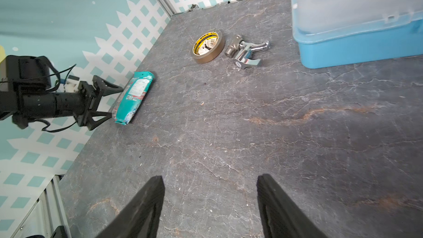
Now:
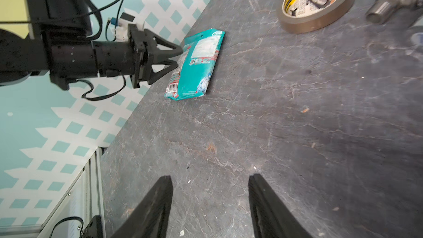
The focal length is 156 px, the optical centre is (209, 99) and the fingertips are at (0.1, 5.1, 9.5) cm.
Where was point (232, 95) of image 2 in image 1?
[167, 104]
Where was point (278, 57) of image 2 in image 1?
[192, 77]
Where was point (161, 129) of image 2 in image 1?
[119, 139]
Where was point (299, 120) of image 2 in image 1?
[199, 109]
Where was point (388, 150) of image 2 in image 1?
[229, 113]
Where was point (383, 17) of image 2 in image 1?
[230, 55]
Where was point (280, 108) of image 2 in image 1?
[191, 105]
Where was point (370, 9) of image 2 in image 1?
[225, 51]
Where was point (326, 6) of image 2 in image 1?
[211, 49]
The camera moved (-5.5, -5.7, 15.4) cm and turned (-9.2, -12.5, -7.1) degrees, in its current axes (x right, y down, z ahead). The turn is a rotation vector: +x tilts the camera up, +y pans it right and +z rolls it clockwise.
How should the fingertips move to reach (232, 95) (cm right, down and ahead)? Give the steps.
In image 1: (167, 104)
Lens distortion: small
With the camera's turn undone = (167, 104) rotated by (9.2, 12.5, 7.1) degrees = (203, 76)
Shift in x = 203 - 232 = -29 px
Pixels from centre = 203 - 209 = -6 px
Depth = (focal length × move right - pixels from centre × move ahead) / shift = (156 × (-5.5) - (-6) × 15.4) / (-29) = (-858 - (-92.4)) / (-29) = -765.6 / (-29) = 26.4 cm
Right of the camera = (x - centre x) × depth / focal length = (232 - 209) × 26.4 / 156 = 3.9 cm
Down from the camera = (y - centre y) × depth / focal length = (95 - 99) × 26.4 / 156 = -0.7 cm
From the fingertips = (right, down, depth) - fingertips = (3.9, -0.7, 26.4) - (0.1, 5.1, 9.5) = (3.8, -5.8, 16.9) cm
Between the fingers? no
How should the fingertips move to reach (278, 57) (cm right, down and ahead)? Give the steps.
In image 1: (192, 77)
Lens distortion: small
With the camera's turn undone = (192, 77) rotated by (9.2, 12.5, 7.1) degrees = (231, 51)
Shift in x = 231 - 278 = -47 px
Pixels from centre = 231 - 209 = 22 px
Depth = (focal length × move right - pixels from centre × move ahead) / shift = (156 × (-5.5) - 22 × 15.4) / (-47) = (-858 - 338.8) / (-47) = -1196.8 / (-47) = 25.5 cm
Right of the camera ≈ 11.2 cm
Down from the camera ≈ -6.4 cm
From the fingertips = (right, down, depth) - fingertips = (11.2, -6.4, 25.5) - (0.1, 5.1, 9.5) = (11.1, -11.5, 16.0) cm
Between the fingers? no
